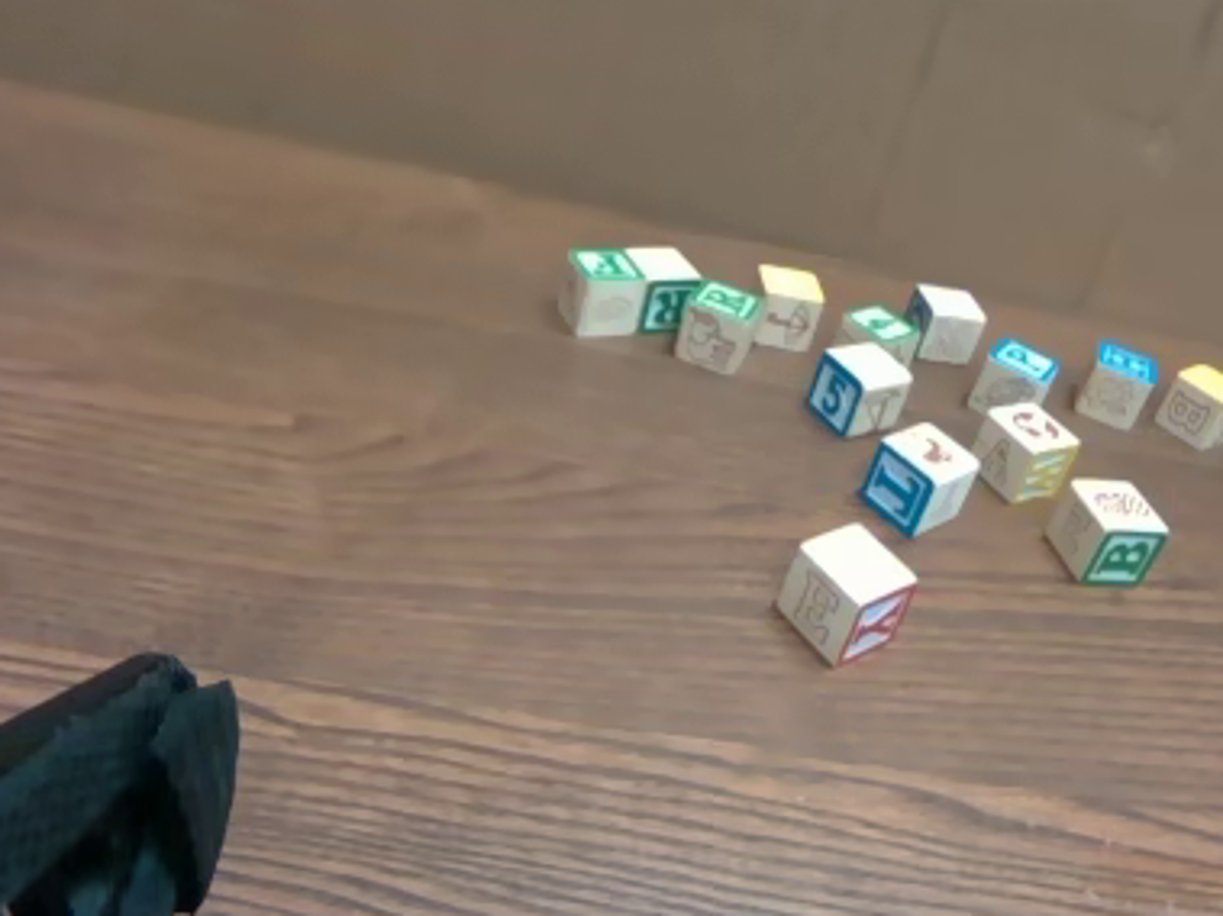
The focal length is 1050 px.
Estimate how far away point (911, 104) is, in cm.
60.6
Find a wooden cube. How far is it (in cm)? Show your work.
Pixel: (859, 391)
Opposite edges: (816, 373), (903, 407)
Size in the image = sqrt((903 - 816)^2 + (407 - 373)^2) = 93 px
Physical size ≈ 4.2 cm
Depth = focal length * physical size / size in the image = 1050 * 4.2 / 93 = 47.4 cm
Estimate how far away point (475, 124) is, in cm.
62.0
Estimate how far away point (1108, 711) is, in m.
0.36
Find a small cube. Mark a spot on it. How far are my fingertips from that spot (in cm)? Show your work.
Where the fingertips would meet: pixel (705, 718), depth ≈ 9.5 cm
Small cube: pixel (847, 598), depth ≈ 33.5 cm
Forward = object depth - fingertip depth = 33.5 - 9.5 = 24.0 cm
Right of the fingertips ≈ 4.3 cm
Down from the fingertips ≈ 4.6 cm
Distance = sqrt(forward^2 + right^2 + down^2) = sqrt(24.0^2 + 4.3^2 + 4.6^2) = 24.8 cm
